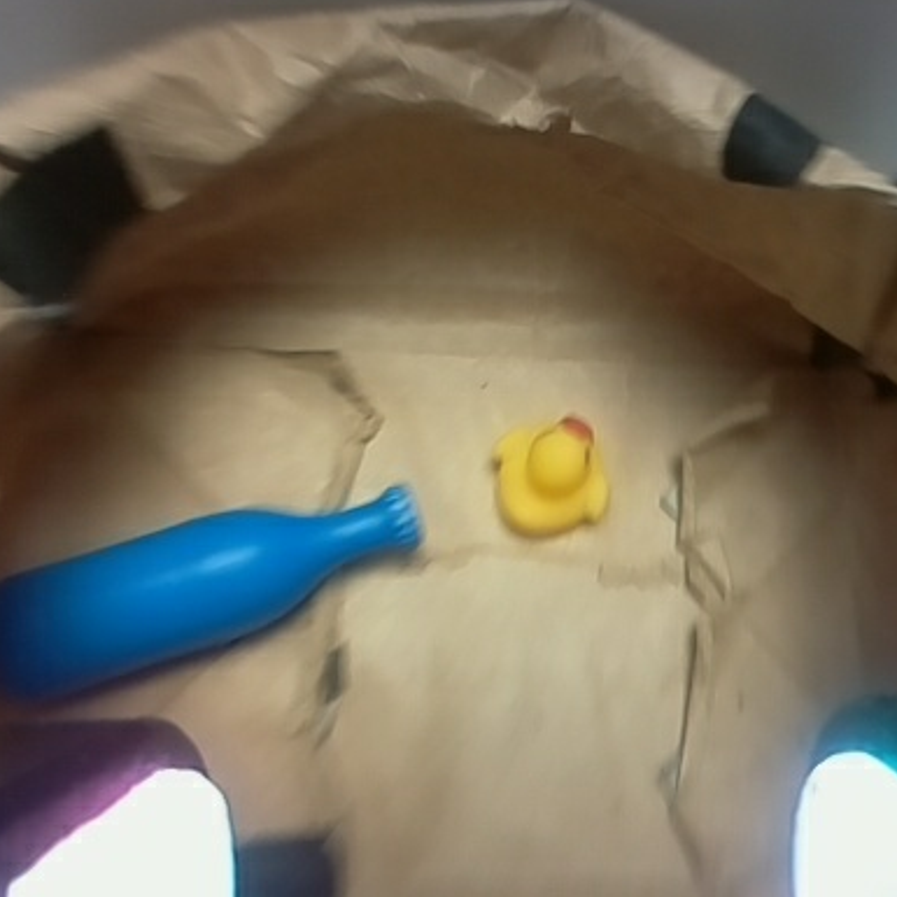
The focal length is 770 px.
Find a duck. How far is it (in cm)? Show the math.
Location: (553, 478)
Edge pixels: (535, 426), (563, 532)
Span in pixels = sqrt((563 - 535)**2 + (532 - 426)**2) = 110 px
Actual span ~ 3.2 cm
Depth = focal length * actual span / span in pixels = 770 * 3.2 / 110 = 22.4 cm
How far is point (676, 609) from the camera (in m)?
0.229
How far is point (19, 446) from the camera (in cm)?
22.0
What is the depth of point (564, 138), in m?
0.184
